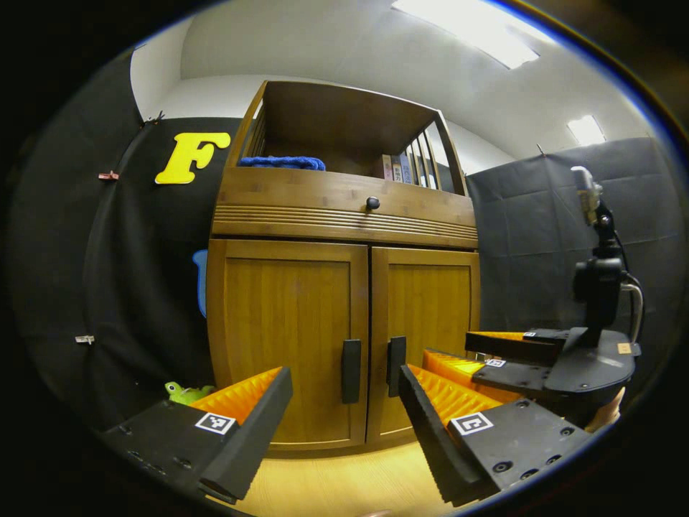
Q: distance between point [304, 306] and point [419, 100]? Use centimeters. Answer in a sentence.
The 3D distance between point [304, 306] and point [419, 100] comes to 248.6 centimeters.

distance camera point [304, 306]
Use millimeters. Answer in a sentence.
Measured from the camera, point [304, 306] is 365 millimeters away.

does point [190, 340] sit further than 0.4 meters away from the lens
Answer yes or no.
yes

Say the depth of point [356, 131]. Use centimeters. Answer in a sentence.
From where the picture was taken, point [356, 131] is about 76.4 centimeters away.

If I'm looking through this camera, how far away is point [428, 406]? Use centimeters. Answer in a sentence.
The distance between the lens and point [428, 406] is 8.4 centimeters.

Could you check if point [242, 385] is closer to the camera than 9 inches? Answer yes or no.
yes

